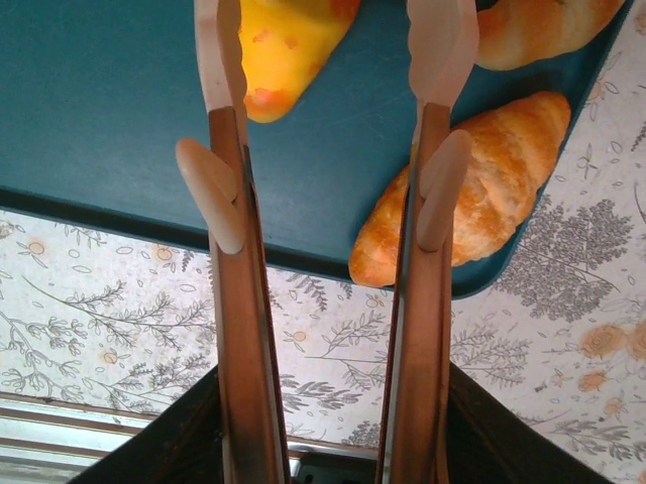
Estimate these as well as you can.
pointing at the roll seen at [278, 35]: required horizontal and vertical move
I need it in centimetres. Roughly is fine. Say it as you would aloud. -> Left by two centimetres, then up by eight centimetres.
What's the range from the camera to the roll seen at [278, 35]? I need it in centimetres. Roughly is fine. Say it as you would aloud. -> Sixteen centimetres.
